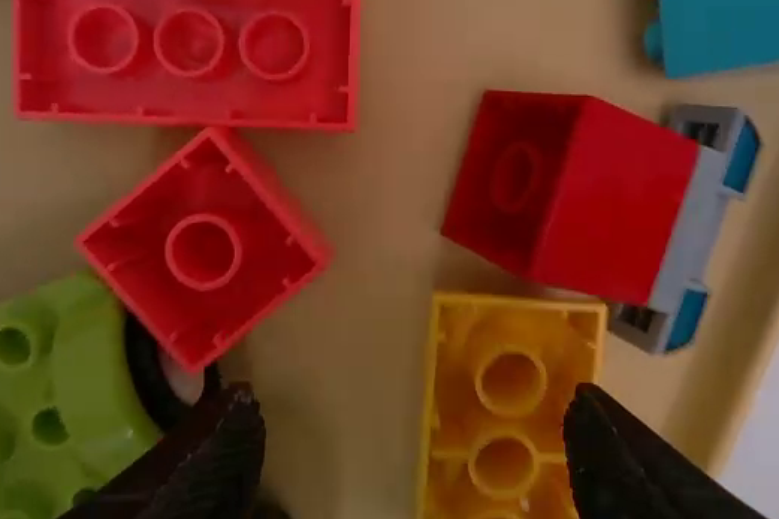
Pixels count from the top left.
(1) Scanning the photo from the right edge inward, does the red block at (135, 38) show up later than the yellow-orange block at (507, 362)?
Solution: yes
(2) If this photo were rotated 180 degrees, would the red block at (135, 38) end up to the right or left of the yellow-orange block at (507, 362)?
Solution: right
